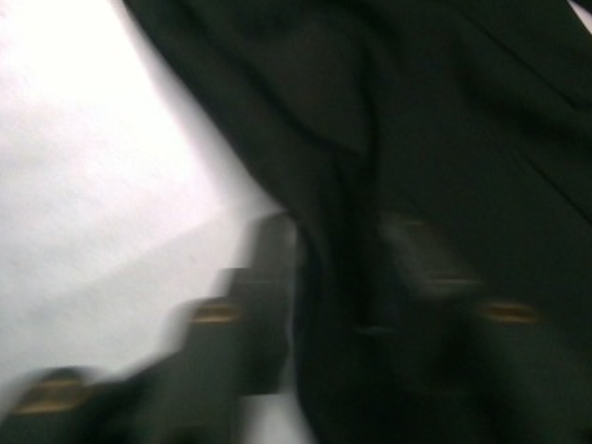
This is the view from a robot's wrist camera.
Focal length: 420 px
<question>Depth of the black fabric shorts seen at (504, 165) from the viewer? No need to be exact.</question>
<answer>approx. 15 centimeters</answer>
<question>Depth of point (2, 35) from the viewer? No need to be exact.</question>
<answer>approx. 14 centimeters</answer>
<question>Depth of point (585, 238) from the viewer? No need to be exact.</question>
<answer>approx. 14 centimeters</answer>
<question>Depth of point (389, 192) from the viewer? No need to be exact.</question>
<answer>approx. 13 centimeters</answer>
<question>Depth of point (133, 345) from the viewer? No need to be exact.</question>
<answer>approx. 11 centimeters</answer>
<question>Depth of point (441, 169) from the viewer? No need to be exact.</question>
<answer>approx. 14 centimeters</answer>
